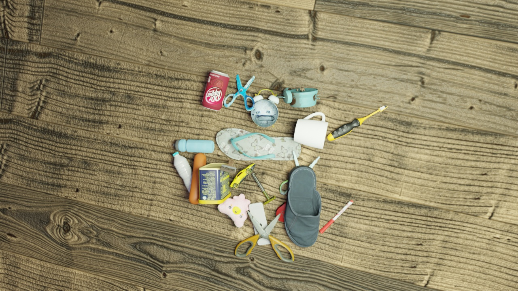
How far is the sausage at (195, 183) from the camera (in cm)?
115.6
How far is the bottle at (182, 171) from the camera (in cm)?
118.9
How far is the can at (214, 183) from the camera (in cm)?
113.2
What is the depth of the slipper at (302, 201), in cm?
111.1
